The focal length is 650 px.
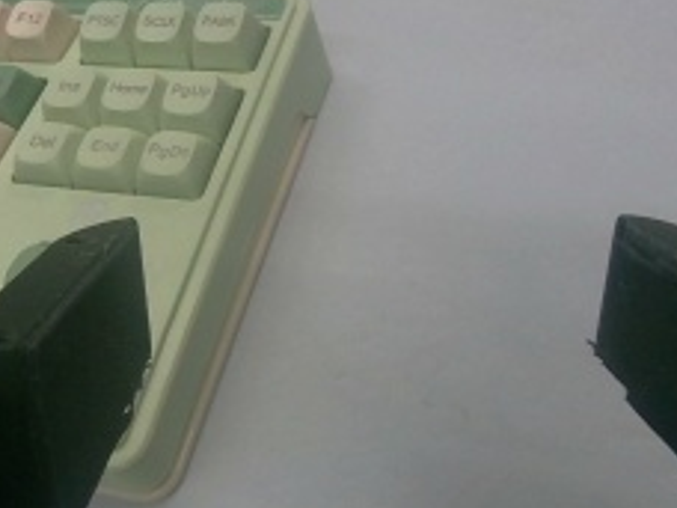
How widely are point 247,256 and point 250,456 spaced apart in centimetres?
5.2

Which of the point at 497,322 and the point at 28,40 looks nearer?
the point at 497,322

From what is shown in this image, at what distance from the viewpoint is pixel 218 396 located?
15.9 centimetres

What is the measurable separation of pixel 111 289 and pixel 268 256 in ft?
0.318

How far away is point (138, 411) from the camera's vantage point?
135 millimetres

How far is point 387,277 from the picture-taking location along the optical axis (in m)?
0.174

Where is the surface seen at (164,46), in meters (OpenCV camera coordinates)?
(-0.050, -0.060, 0.185)

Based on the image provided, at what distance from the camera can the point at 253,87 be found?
0.595 feet

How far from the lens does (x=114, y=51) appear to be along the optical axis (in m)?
0.191

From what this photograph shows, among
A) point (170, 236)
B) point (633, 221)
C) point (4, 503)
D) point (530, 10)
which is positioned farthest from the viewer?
point (530, 10)

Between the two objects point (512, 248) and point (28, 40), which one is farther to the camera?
point (28, 40)

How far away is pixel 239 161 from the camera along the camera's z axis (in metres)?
0.169

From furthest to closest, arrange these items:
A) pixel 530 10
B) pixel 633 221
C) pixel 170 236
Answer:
1. pixel 530 10
2. pixel 170 236
3. pixel 633 221

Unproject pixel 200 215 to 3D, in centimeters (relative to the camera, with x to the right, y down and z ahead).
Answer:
(-3.4, -1.0, 16.0)

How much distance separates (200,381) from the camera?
0.152 meters

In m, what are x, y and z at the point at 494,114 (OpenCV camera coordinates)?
(0.049, -0.044, 0.205)

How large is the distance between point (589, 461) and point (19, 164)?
0.159 m

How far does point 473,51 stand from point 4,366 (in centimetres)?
19.5

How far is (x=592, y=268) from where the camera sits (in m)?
0.168

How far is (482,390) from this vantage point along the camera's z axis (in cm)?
15.2

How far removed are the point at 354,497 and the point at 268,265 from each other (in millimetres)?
68

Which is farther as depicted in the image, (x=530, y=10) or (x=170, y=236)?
(x=530, y=10)

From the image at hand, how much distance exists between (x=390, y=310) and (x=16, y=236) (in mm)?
98
